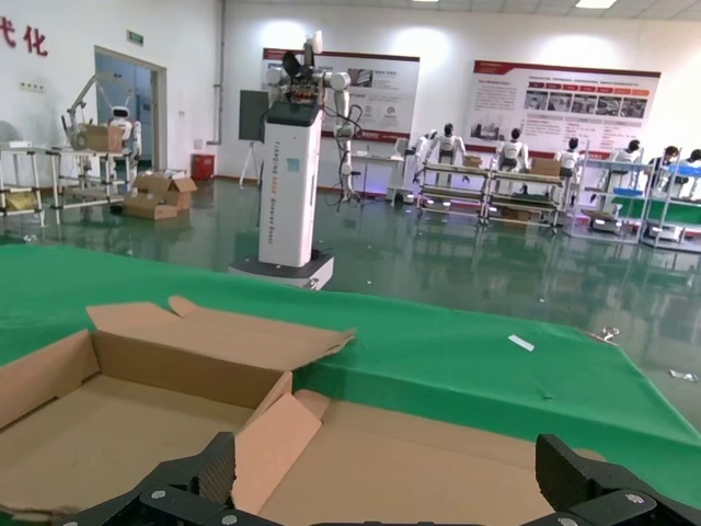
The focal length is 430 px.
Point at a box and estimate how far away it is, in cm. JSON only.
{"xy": [541, 167], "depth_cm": 572.5}
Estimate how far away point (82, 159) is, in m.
4.885
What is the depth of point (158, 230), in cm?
421.2
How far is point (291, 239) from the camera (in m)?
2.597
